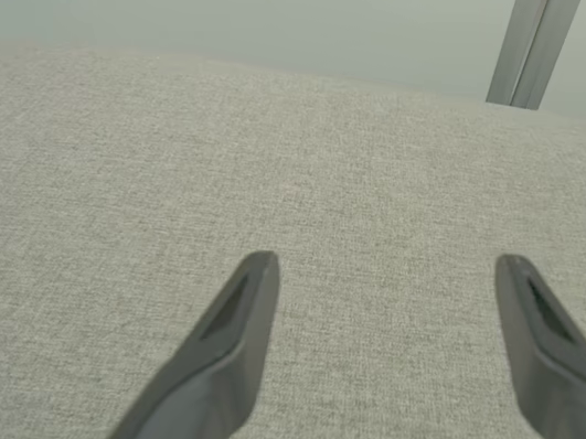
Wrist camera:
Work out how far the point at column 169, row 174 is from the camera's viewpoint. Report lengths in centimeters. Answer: 27.7 cm.
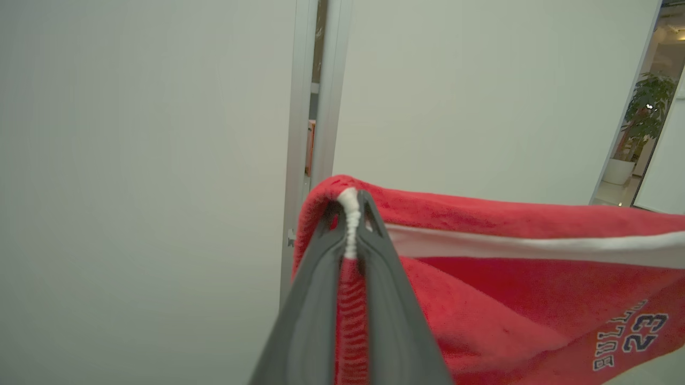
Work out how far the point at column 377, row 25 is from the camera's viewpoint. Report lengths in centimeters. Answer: 42.4 cm.
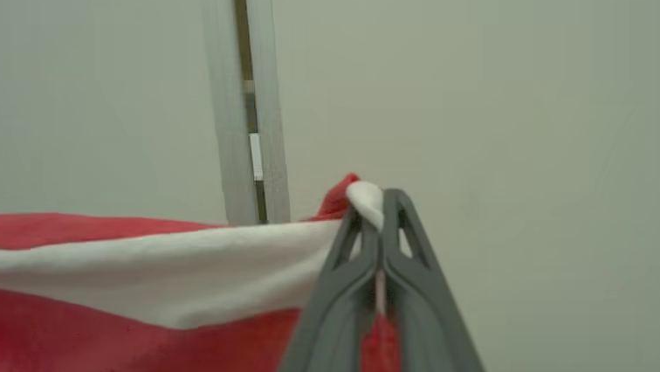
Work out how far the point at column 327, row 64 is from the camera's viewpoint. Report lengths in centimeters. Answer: 52.2 cm.
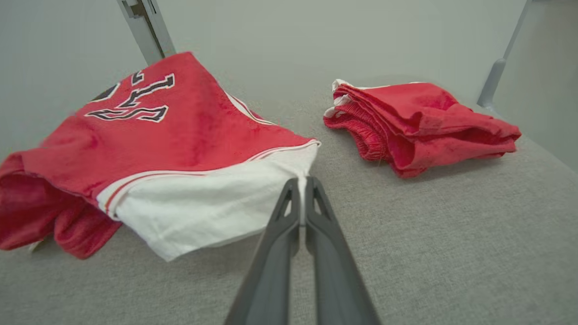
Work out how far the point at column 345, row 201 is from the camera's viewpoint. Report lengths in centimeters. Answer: 21.5 cm.
